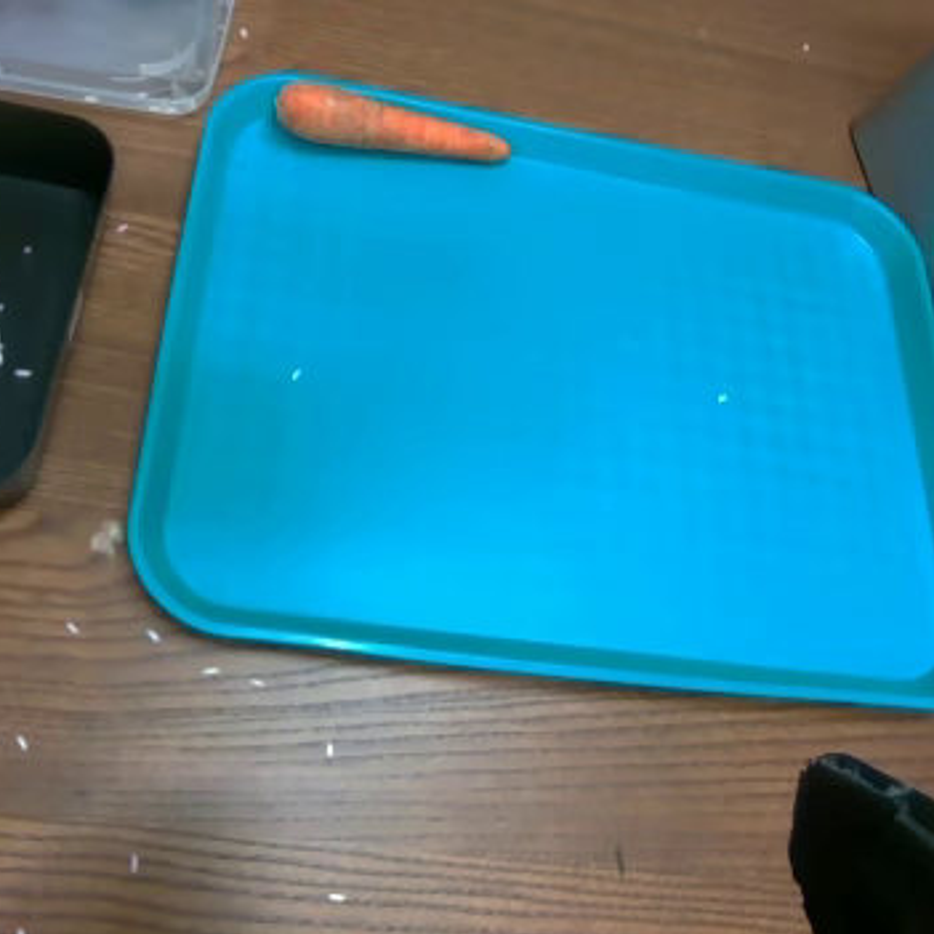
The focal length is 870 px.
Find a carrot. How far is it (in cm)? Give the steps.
Position in the image: (325, 115)
Edges: (279, 103), (503, 159)
Apparent size = sqrt((503 - 279)^2 + (159 - 103)^2) = 231 px
Physical size: about 12.4 cm
Distance from the camera = focal length * physical size / apparent size = 870 * 12.4 / 231 = 46.7 cm
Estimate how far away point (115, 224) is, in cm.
42.4
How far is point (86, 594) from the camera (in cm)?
35.8
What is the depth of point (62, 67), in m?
0.444
